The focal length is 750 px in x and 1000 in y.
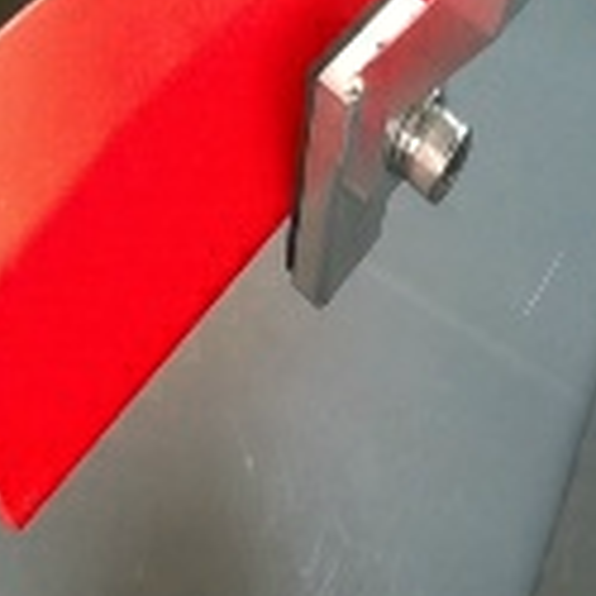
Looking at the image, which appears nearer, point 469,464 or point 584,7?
point 469,464

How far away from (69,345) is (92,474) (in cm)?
14.5

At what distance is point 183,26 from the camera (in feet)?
0.355

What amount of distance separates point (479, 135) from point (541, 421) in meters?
0.100

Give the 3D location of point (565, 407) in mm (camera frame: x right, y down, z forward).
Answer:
(89, 28, 268)

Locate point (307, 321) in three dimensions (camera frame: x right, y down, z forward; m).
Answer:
(0.003, 0.006, 0.271)

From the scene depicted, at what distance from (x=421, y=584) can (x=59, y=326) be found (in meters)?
0.164

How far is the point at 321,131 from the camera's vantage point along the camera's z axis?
0.109 m

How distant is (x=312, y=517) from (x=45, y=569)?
3.32 inches

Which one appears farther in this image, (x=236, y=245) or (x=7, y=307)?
(x=236, y=245)

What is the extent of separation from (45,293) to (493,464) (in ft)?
0.626

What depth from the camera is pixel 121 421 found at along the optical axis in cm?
24.6

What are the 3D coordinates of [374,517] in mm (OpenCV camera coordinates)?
(23, 52, 242)

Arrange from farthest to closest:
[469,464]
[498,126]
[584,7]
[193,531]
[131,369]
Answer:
[584,7]
[498,126]
[469,464]
[193,531]
[131,369]

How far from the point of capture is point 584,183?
1.035ft

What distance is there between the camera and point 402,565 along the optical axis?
0.776 feet

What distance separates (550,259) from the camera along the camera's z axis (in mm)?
296

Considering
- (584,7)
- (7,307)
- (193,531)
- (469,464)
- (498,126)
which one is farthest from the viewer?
(584,7)

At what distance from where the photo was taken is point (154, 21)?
0.109m

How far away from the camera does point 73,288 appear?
3.90 inches

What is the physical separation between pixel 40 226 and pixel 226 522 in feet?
0.508

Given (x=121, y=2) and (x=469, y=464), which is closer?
(x=121, y=2)

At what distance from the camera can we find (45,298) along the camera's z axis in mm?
96
